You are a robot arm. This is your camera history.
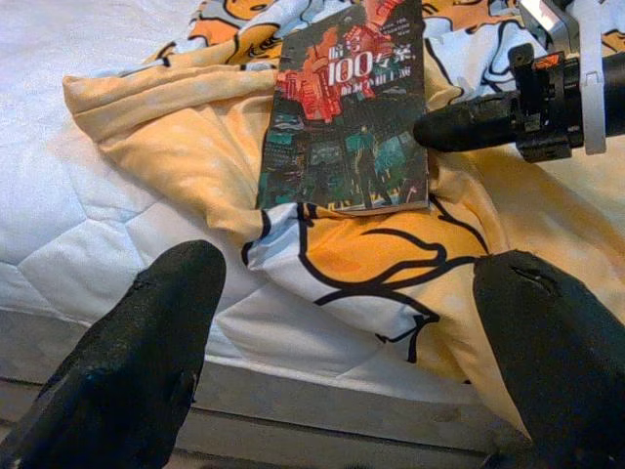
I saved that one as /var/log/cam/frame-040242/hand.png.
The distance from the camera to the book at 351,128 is 33 cm.
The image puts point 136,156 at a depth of 34 cm.
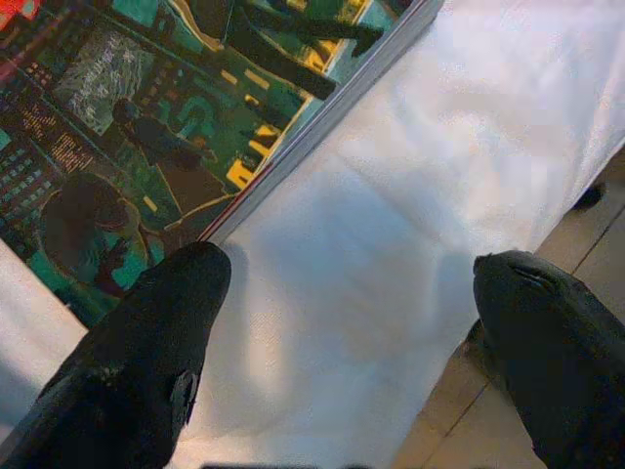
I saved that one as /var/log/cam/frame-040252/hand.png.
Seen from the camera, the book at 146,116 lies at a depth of 11 cm.
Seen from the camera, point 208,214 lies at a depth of 11 cm.
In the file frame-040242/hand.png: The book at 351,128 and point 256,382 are 26 cm apart.
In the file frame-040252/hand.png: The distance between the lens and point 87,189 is 12 cm.
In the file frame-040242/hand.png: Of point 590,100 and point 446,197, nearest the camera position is point 590,100.
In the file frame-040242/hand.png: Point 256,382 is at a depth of 40 cm.
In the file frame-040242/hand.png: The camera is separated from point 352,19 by 35 cm.
